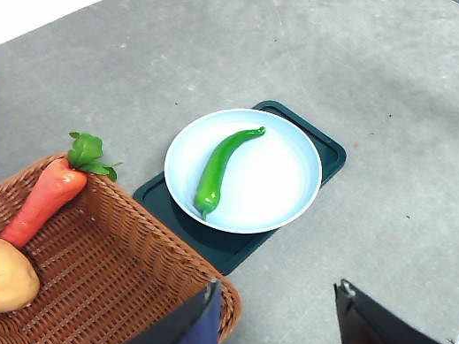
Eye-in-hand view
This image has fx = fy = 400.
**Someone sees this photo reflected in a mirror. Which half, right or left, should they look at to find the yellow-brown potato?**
right

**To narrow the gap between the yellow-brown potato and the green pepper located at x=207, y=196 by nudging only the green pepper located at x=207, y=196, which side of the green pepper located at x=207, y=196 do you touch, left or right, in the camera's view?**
right

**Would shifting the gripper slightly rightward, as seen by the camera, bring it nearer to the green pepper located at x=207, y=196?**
no

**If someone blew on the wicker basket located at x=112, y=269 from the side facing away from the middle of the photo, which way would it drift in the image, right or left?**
right

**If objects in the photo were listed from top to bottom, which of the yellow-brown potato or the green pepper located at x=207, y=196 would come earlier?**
the green pepper

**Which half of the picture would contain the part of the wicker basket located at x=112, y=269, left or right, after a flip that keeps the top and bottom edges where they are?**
right

